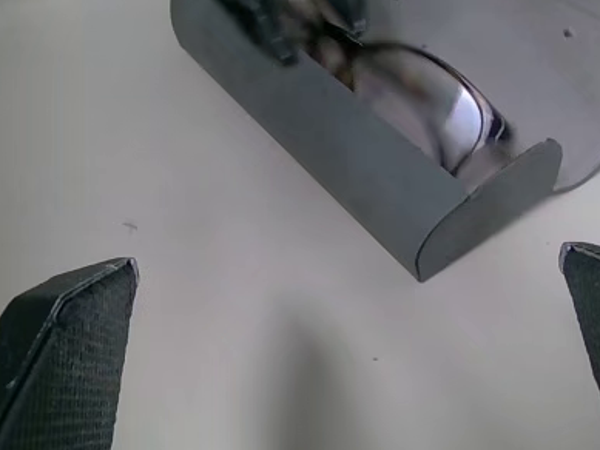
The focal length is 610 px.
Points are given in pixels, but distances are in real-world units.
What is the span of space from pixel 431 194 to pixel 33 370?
123 mm

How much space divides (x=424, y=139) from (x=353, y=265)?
4.8cm

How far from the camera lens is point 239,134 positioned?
0.22 metres

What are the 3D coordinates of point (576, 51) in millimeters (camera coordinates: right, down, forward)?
(97, -61, 215)

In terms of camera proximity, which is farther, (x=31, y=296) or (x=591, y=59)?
(x=591, y=59)

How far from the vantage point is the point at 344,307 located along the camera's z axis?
0.17 meters

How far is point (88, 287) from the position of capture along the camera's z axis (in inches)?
3.15

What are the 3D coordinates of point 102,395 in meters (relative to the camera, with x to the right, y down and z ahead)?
(-0.027, 0.023, 0.082)

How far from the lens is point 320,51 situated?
210 millimetres

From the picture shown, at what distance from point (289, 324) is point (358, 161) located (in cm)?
5.2

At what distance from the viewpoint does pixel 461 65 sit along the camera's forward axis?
244 millimetres

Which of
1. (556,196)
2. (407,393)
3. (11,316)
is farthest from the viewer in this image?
(556,196)

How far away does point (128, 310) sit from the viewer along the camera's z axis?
3.74 inches

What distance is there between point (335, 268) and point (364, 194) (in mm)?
23

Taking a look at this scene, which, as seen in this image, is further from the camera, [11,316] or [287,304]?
[287,304]

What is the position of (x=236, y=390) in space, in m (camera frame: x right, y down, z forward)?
(-0.016, 0.042, 0.153)

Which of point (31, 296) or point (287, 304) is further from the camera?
point (287, 304)

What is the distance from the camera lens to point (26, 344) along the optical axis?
66mm

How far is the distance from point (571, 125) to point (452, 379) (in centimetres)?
11.6

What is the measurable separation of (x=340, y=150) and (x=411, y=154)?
0.02 m

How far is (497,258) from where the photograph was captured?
18.3cm

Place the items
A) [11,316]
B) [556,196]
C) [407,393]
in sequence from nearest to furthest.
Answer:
[11,316] → [407,393] → [556,196]

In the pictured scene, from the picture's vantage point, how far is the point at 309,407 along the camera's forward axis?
0.492ft
